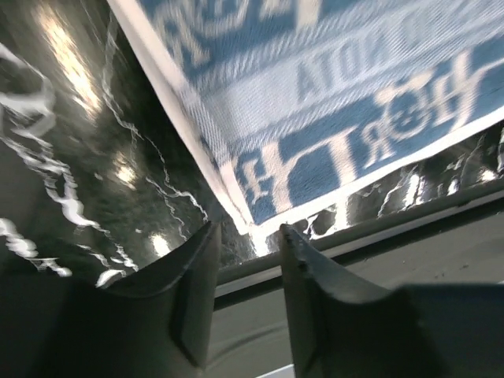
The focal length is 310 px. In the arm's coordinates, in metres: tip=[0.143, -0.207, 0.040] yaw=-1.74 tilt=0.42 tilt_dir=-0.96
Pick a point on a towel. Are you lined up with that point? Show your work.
Towel: pixel (296, 101)
Spot straight below the gripper: (232, 195)
Gap right in the picture ~ 0.034 m
Gap up in the picture ~ 0.052 m
Picture right, in the arm's axes = (cos(yaw), sin(yaw)) = (cos(-1.74), sin(-1.74)) = (-0.168, -0.986)
Picture up, in the arm's axes = (-sin(yaw), cos(yaw)) = (0.986, -0.168)
Move = gap right * picture right + gap up * picture up = 0.034 * (-0.168, -0.986) + 0.052 * (0.986, -0.168) = (0.046, -0.042) m
Target = tip + move = (0.143, -0.207) + (0.046, -0.042) = (0.189, -0.249) m
Length of the move = sqrt(0.046**2 + (-0.042)**2) = 0.062 m
Lined up (within 0.02 m)? 0.062 >= 0.02, so no
